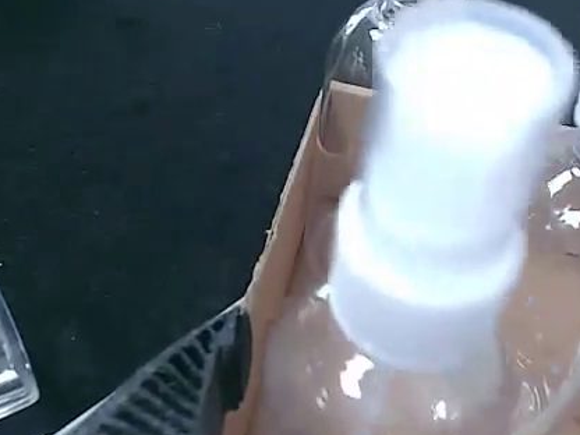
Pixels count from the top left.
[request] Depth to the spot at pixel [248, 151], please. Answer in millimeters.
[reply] 236 mm
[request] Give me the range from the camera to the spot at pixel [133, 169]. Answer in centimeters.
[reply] 22.9 cm
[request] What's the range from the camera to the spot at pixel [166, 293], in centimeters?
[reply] 19.9 cm
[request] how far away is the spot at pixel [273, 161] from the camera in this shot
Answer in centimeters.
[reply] 23.4 cm
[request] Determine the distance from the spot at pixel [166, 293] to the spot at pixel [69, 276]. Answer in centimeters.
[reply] 3.1 cm
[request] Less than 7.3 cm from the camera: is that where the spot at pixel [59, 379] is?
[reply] no
